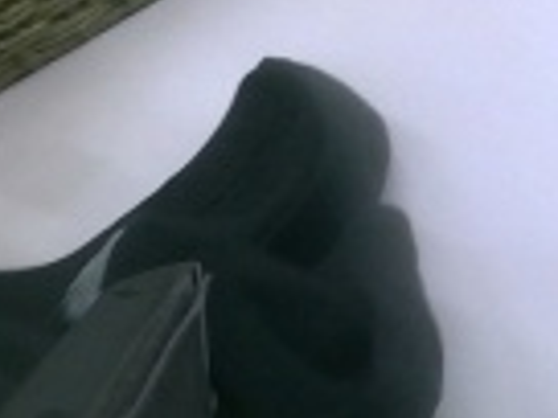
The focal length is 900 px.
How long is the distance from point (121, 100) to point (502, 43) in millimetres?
147

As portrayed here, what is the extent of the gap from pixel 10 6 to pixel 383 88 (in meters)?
0.149

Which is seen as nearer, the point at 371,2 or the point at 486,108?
the point at 486,108

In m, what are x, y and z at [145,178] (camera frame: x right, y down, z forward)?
(-0.045, -0.010, 0.314)

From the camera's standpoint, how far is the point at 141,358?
0.082 metres

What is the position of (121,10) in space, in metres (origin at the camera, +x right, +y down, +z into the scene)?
(-0.066, -0.084, 0.396)

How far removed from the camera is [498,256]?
0.255 metres

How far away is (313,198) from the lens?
9.57 inches

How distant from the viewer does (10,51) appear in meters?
0.367

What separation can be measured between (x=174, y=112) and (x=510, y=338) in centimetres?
16.4

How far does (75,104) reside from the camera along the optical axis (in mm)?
356

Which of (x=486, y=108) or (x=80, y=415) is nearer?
(x=80, y=415)

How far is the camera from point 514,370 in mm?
224

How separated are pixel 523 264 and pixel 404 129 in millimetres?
76

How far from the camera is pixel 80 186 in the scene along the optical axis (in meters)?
0.317

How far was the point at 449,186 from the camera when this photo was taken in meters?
0.281

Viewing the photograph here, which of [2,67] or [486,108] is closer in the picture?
[486,108]

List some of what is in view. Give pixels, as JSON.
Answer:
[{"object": "black cloth", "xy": [317, 288]}]
